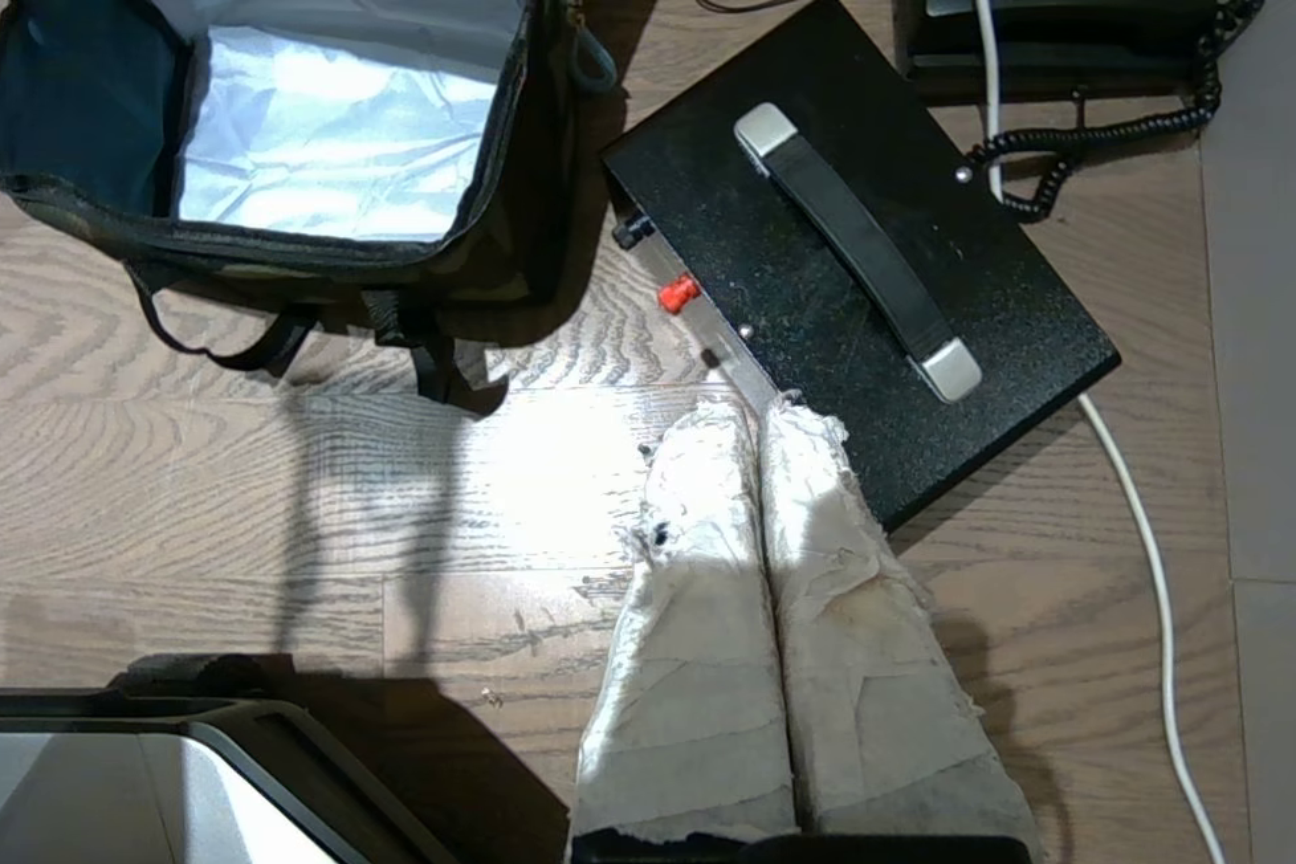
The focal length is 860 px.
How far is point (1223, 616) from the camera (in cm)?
57.7
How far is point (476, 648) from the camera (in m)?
0.61
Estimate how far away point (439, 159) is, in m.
0.63
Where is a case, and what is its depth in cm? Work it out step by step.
Position in the image: (862, 265)
Edge pixels: (700, 81), (996, 452)
Size in the image = sqrt((996 - 700)**2 + (452 - 81)**2) = 475 px
True size ~ 26.5 cm
Depth = focal length * true size / size in the image = 860 * 26.5 / 475 = 48.0 cm
